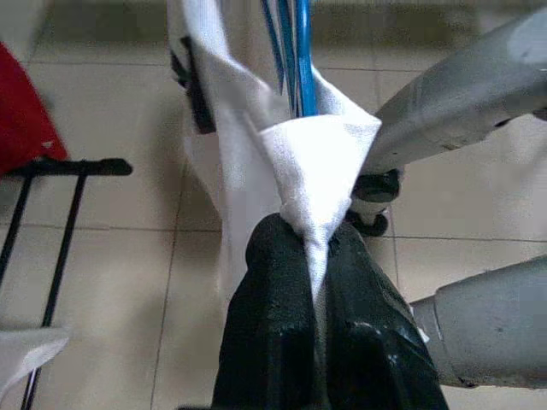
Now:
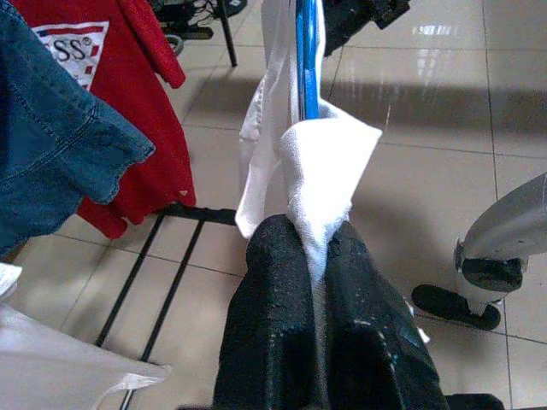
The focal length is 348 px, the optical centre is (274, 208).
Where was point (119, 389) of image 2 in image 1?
[21, 376]
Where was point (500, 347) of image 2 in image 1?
[387, 247]
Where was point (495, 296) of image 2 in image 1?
[381, 206]
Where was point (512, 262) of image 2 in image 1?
[391, 173]
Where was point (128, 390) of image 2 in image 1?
[31, 372]
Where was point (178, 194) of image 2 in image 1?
[40, 147]
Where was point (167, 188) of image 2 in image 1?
[25, 142]
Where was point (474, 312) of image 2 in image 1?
[367, 223]
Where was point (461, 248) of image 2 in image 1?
hidden
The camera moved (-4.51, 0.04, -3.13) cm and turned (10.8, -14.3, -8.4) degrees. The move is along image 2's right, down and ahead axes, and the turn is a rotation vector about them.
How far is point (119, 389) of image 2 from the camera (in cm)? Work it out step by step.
Match in image 1: (21, 376)
Lens distortion: small
With the camera's turn undone = (21, 376) rotated by (-10.8, 14.3, 8.4) degrees = (94, 400)
Disparity in x = 94 - 119 = -25 px
Pixels from centre = 94 - 274 = -180 px
Depth = (focal length · move right - pixels from centre · move ahead) / disparity = (348 · (-4.51) - (-180) · (-3.13)) / (-25) = (-1569.48 - 563.4) / (-25) = -2132.88 / (-25) = 85.3 cm
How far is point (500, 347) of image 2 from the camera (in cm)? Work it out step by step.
Match in image 1: (387, 247)
Lens distortion: small
With the camera's turn undone = (387, 247) rotated by (-10.8, 14.3, 8.4) degrees = (489, 352)
Disparity in x = 489 - 500 = -11 px
Pixels from centre = 489 - 274 = 215 px
Depth = (focal length · move right - pixels from centre · move ahead) / disparity = (348 · (-4.51) - 215 · (-3.13)) / (-11) = (-1569.48 - (-672.95)) / (-11) = -896.53 / (-11) = 81.5 cm
